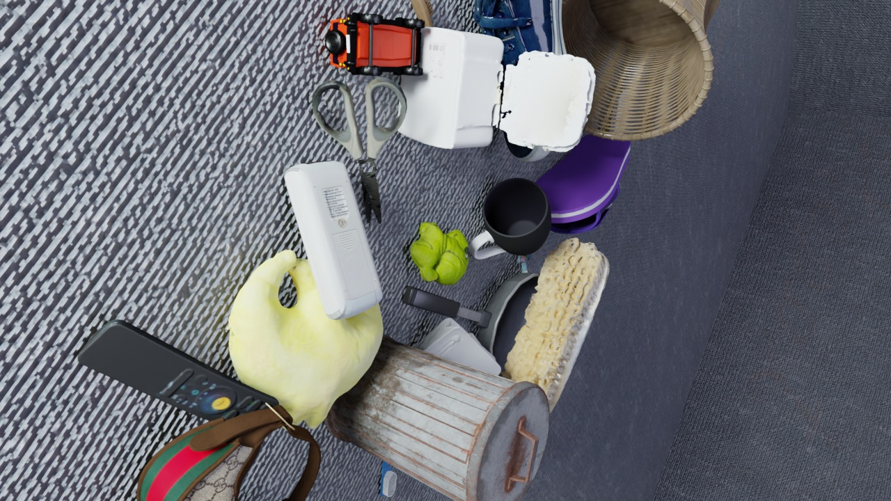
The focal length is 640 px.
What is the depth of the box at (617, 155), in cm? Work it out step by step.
Edge pixels: (610, 86), (613, 202)
Real span parallel to the image plane ≈ 20.4 cm
Apparent span = √((613 - 610)² + (202 - 86)²) = 116 px
Distance = focal length × real span / apparent span = 640 × 20.4 / 116 = 112.6 cm
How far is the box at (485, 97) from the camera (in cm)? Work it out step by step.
Edge pixels: (400, 82), (589, 110)
Real span parallel to the image plane ≈ 17.7 cm
Apparent span = √((589 - 400)² + (110 - 82)²) = 191 px
Distance = focal length × real span / apparent span = 640 × 17.7 / 191 = 59.3 cm
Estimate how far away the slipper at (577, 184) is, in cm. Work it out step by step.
Edge pixels: (551, 219), (630, 144)
Real span parallel to the image plane ≈ 16.7 cm
Apparent span = √((630 - 551)² + (219 - 144)²) = 109 px
Distance = focal length × real span / apparent span = 640 × 16.7 / 109 = 98.1 cm
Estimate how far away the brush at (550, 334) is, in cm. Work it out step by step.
Edge pixels: (588, 242), (533, 383)
Real span parallel to the image plane ≈ 21.0 cm
Apparent span = √((588 - 533)² + (383 - 242)²) = 151 px
Distance = focal length × real span / apparent span = 640 × 21.0 / 151 = 89.0 cm
